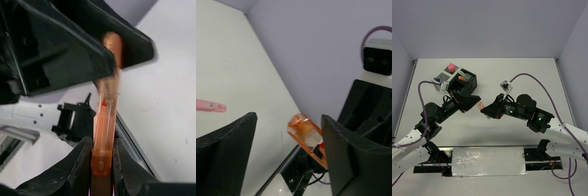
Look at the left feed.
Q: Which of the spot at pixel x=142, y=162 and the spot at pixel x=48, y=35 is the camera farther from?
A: It would be the spot at pixel x=142, y=162.
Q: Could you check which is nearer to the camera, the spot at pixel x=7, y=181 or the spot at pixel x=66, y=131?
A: the spot at pixel x=66, y=131
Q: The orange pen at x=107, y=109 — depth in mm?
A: The camera is 126 millimetres from the orange pen at x=107, y=109.
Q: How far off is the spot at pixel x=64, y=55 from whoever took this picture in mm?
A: Roughly 145 millimetres.
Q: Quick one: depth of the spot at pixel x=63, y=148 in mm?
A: Roughly 680 millimetres from the viewpoint.
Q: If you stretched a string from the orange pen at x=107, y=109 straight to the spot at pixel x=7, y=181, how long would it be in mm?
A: Around 842 millimetres, point to point.
